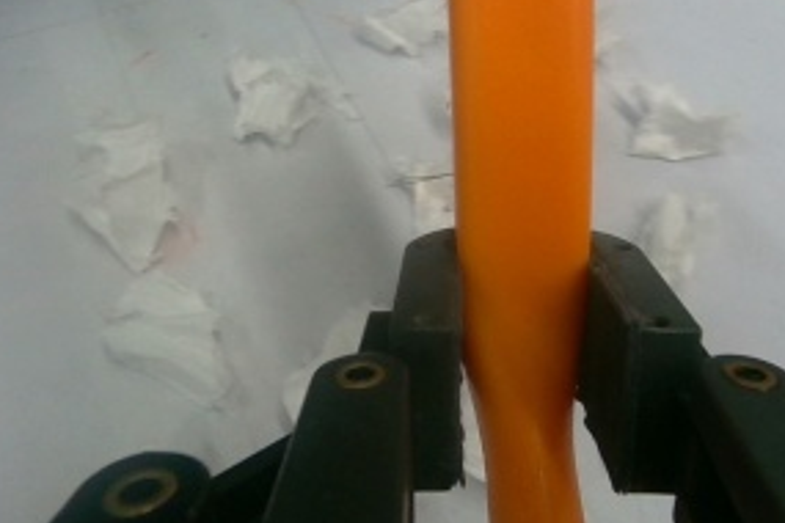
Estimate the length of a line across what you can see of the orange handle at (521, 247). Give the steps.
Physical size ≈ 2.0 cm
Edge pixels: (458, 247), (588, 247)
Size in the image = 588 - 458 = 130 px
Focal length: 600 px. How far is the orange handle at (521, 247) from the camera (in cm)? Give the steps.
Depth = focal length × physical size / size in the image = 600 × 2.0 / 130 = 9.2 cm
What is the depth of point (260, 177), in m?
0.260
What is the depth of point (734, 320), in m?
0.239
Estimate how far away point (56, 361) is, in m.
0.215
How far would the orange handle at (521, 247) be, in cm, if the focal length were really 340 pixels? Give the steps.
Depth = focal length × physical size / size in the image = 340 × 2.0 / 130 = 5.2 cm
